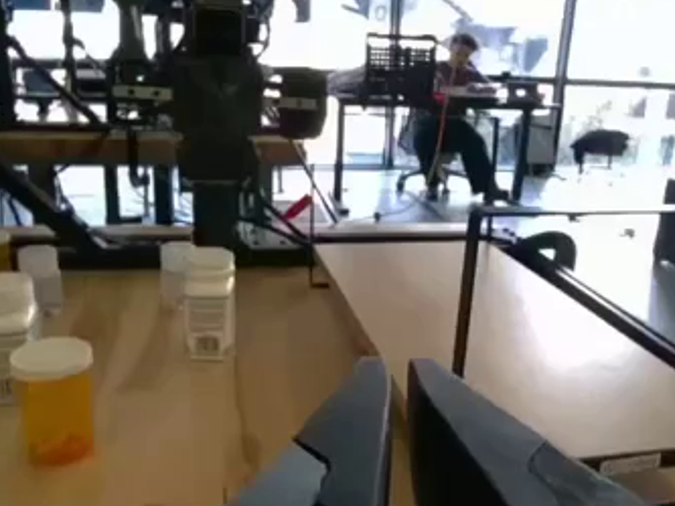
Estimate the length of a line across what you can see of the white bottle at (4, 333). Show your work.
True span ≈ 8.9 cm
Edges: (1, 273), (8, 401)
Span in the image = √((8 − 1)² + (401 − 273)²) = 128 px
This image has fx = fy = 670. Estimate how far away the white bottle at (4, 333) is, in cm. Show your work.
Distance from the camera = focal length × true span ÷ span in the image = 670 × 8.9 ÷ 128 = 46.6 cm
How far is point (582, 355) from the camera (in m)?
0.441
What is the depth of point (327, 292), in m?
0.664
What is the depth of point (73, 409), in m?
0.385
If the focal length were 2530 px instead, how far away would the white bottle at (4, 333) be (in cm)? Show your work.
Distance from the camera = focal length × true span ÷ span in the image = 2530 × 8.9 ÷ 128 = 175.9 cm
